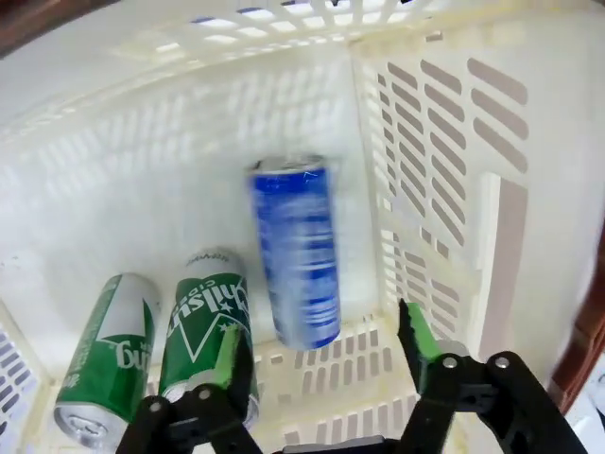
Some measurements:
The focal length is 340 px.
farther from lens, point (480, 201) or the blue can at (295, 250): the blue can at (295, 250)
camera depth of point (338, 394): 23.7 cm
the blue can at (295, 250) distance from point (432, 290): 8.7 cm
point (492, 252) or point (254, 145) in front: point (492, 252)
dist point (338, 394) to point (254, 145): 19.1 cm
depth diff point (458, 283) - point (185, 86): -4.1 cm
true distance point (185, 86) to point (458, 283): 20.1 cm
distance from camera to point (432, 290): 19.5 cm
